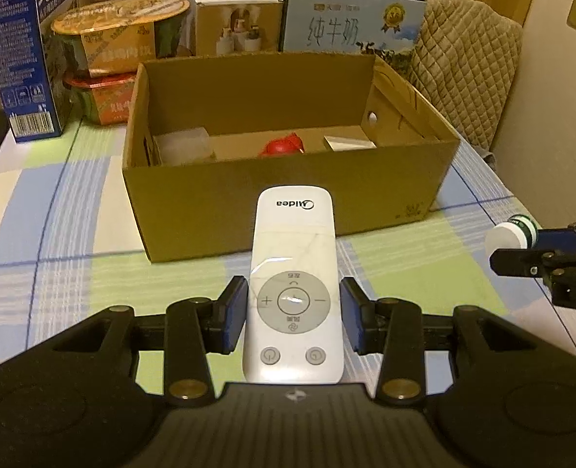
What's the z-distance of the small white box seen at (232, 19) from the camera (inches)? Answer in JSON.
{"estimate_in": 17.7}
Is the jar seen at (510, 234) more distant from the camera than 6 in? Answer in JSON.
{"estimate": true}
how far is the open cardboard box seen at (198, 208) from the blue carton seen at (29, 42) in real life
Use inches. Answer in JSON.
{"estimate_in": 13.8}
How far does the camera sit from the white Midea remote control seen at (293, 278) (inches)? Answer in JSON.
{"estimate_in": 6.1}
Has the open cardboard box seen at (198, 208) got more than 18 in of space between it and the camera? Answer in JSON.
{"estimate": false}
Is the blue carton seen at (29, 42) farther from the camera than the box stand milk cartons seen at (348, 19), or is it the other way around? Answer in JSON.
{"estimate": "box stand milk cartons"}
